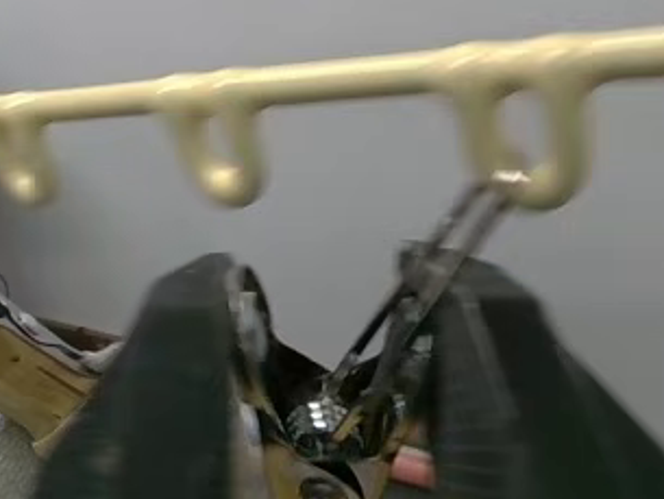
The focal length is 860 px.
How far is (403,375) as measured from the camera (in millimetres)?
95

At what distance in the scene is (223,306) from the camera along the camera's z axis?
0.085 m

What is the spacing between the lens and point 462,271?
0.298 feet

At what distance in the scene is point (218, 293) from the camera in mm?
87

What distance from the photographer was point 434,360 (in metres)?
0.090

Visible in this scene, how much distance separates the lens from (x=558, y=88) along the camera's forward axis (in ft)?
0.309

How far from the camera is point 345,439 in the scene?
0.325 feet
